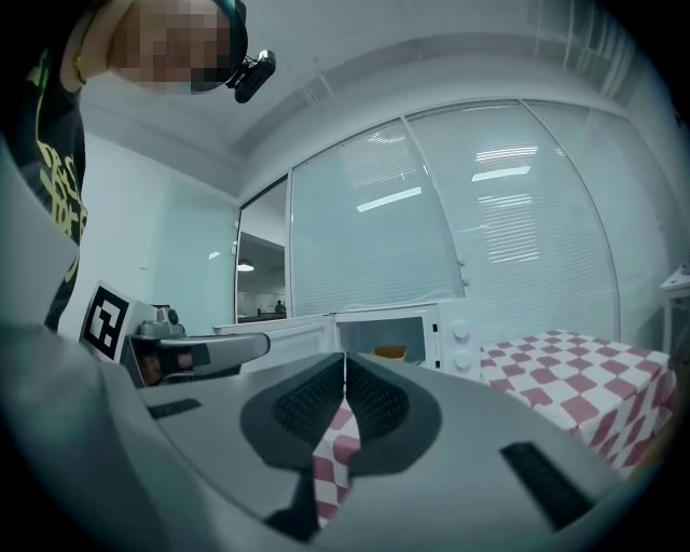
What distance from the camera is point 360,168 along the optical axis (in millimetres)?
1007

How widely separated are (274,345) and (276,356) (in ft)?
0.09

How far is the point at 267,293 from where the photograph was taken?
1593 millimetres

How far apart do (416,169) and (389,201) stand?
0.871 ft

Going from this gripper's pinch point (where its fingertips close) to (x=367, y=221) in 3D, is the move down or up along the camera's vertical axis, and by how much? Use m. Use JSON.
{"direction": "up", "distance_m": 0.371}

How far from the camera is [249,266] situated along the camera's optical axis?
5.607 feet

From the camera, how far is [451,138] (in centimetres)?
74.7

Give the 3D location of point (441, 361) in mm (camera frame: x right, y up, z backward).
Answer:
(250, -225, -358)

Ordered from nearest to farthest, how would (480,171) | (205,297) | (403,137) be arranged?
(480,171) < (403,137) < (205,297)

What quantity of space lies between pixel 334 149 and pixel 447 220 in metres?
1.06

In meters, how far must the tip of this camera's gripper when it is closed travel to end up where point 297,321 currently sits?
0.32

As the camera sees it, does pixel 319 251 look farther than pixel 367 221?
Yes

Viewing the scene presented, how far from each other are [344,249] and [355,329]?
485mm

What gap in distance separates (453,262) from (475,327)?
473 millimetres

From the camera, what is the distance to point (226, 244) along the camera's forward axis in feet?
5.10

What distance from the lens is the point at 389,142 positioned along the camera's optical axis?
93.3 centimetres

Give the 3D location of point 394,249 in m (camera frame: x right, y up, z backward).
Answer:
(0.262, 0.136, -0.844)

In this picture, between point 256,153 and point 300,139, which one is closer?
point 300,139

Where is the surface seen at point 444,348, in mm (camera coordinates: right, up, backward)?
(247, -183, -347)

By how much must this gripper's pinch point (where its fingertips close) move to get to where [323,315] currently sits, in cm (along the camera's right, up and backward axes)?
(-5.9, -7.3, -39.2)

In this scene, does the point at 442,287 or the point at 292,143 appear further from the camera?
the point at 292,143

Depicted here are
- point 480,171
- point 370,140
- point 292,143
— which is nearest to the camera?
point 480,171

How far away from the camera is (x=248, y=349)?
0.372ft

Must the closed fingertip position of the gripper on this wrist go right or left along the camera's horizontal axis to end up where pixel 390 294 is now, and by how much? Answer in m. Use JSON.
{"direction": "right", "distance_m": 0.244}

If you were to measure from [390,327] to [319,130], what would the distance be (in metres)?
1.81

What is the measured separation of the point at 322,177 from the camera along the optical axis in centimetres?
115.1

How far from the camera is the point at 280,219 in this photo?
1.63 m
